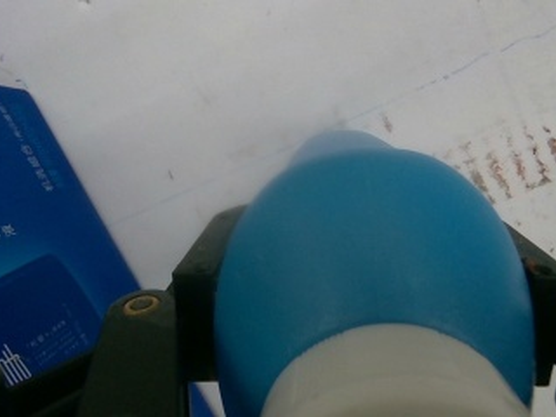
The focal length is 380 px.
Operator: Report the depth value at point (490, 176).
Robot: 21.2 centimetres
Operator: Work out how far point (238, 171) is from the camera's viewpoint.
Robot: 22.0 centimetres
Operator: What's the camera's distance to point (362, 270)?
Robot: 6.0 centimetres
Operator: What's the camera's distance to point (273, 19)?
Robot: 20.4 centimetres
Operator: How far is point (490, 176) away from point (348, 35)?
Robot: 11.6 centimetres
